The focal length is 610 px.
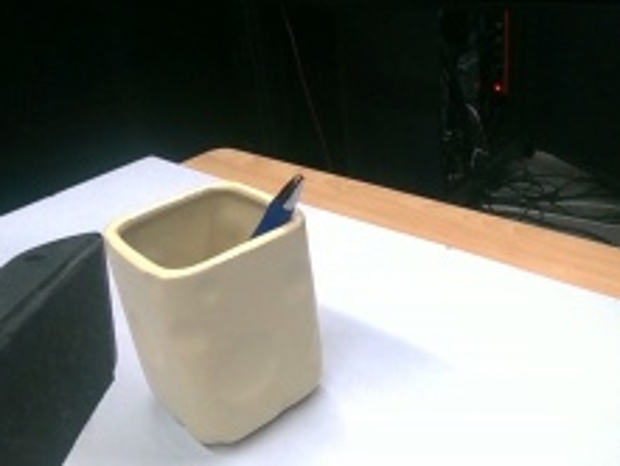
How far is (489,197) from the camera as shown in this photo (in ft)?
6.748

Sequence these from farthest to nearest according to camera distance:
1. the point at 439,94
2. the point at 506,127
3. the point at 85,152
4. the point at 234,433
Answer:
the point at 506,127 → the point at 439,94 → the point at 85,152 → the point at 234,433

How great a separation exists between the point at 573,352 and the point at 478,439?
0.093 m

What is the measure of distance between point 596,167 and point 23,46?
1592 millimetres

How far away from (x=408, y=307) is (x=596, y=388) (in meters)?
0.125

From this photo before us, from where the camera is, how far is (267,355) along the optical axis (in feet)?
0.990

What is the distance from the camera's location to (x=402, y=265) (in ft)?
1.506

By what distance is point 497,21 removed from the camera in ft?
6.808

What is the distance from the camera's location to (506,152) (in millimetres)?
2202

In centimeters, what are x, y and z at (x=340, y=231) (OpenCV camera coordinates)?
(2.6, -0.1, 51.8)

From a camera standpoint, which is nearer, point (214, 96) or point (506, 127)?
point (214, 96)

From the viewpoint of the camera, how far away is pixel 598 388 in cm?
32.8

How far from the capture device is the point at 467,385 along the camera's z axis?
13.36 inches

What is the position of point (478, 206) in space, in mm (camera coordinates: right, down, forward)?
(559, -89, 2019)

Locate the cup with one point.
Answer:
[220, 313]

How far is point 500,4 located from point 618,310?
86.5 cm

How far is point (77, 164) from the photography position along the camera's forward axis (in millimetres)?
1425

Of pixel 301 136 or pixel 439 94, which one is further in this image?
pixel 301 136
